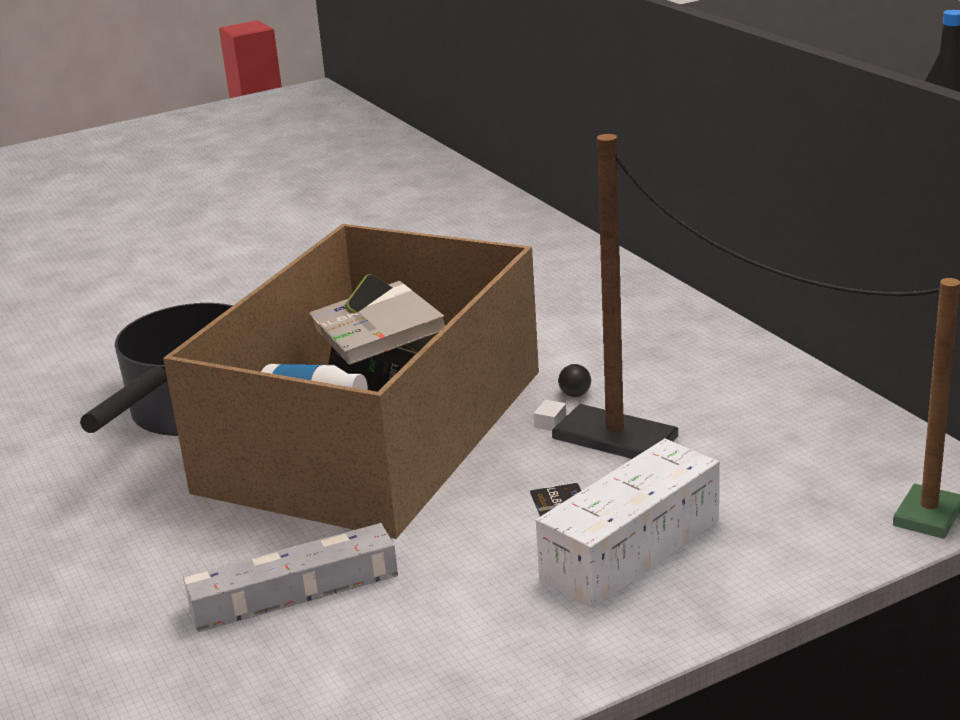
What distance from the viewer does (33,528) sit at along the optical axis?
1549 mm

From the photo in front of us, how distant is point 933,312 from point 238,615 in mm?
803

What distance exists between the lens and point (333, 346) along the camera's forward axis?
5.331 ft

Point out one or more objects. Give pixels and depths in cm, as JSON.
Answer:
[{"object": "ball", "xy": [574, 380], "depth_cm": 169.9}, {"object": "book", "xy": [377, 324], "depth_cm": 161.5}]

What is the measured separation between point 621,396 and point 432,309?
23.3 centimetres

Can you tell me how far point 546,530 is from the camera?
1367mm

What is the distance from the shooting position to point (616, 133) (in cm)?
203.6

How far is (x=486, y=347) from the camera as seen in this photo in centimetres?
162.6

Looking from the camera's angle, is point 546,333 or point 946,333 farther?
point 546,333

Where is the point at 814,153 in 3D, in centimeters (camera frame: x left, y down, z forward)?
(-38.7, -23.9, 166.2)

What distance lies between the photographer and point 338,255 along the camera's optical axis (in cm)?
180.0

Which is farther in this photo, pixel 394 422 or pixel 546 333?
pixel 546 333

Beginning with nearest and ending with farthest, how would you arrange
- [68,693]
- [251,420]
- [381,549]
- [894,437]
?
[68,693]
[381,549]
[251,420]
[894,437]

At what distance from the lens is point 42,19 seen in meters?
4.074

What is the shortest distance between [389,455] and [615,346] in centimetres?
29.1

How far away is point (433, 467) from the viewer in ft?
5.060

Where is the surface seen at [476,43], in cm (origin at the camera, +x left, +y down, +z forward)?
(0.6, -51.6, 234.2)

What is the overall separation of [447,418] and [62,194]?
1191 millimetres
